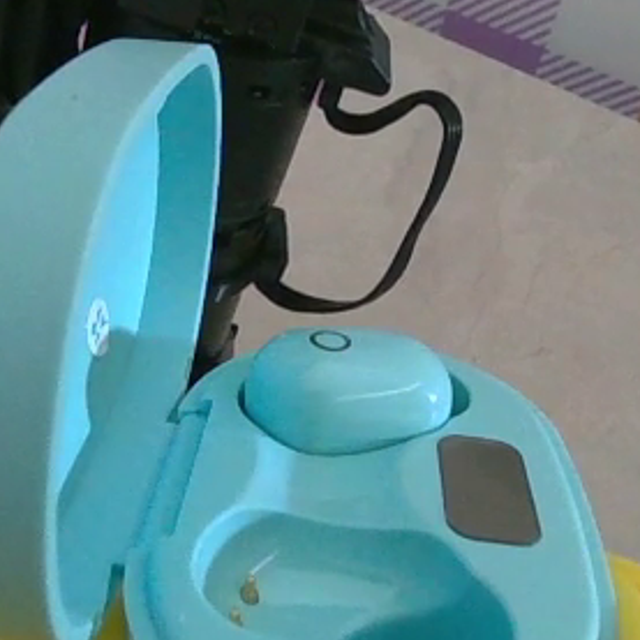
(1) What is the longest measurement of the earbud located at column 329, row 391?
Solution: 2.1 cm
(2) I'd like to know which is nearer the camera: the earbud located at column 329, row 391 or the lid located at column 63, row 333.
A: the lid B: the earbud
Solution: A: the lid
